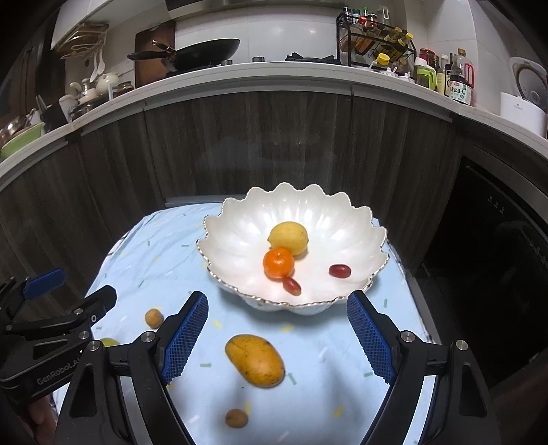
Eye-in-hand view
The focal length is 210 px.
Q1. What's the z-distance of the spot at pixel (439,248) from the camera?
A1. It's roughly 605mm from the lens.

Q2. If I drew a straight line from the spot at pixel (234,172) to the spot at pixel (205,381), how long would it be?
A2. approx 532mm

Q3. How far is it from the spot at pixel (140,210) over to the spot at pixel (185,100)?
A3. That's roughly 438mm.

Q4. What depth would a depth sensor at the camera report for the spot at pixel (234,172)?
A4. Close to 587mm.

